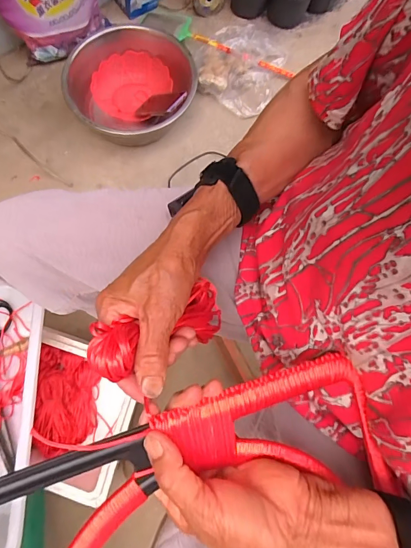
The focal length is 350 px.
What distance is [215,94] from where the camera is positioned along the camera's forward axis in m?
0.906

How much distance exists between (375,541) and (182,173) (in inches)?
29.70

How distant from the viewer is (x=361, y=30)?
233mm

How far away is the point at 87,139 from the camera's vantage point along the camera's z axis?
2.796ft

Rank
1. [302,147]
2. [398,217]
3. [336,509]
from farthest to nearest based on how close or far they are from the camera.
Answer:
[302,147] → [336,509] → [398,217]

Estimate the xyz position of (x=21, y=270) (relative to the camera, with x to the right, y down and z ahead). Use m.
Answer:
(-0.197, -0.006, 0.352)

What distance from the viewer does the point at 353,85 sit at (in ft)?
0.839

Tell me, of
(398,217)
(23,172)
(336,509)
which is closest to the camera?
(398,217)

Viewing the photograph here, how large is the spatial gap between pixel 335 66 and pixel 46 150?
0.789 m

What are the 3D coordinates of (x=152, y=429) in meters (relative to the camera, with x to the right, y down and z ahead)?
(-0.040, 0.107, 0.264)

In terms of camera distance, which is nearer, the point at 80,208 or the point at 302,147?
the point at 302,147

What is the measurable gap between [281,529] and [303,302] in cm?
15.6

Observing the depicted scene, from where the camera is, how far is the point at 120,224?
1.177 feet

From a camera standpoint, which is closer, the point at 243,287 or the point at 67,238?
the point at 67,238

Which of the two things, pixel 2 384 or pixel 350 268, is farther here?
pixel 2 384

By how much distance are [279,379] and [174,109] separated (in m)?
0.656

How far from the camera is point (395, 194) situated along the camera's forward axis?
0.201m

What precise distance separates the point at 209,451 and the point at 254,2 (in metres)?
1.135

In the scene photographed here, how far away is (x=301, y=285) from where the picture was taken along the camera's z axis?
0.314 meters

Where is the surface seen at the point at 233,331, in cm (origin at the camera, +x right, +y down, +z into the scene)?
(3.0, 6.5, 45.8)

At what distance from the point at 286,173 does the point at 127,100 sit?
0.750 m

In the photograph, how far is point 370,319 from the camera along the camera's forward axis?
25.0 cm

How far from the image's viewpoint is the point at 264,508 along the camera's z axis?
9.99 inches
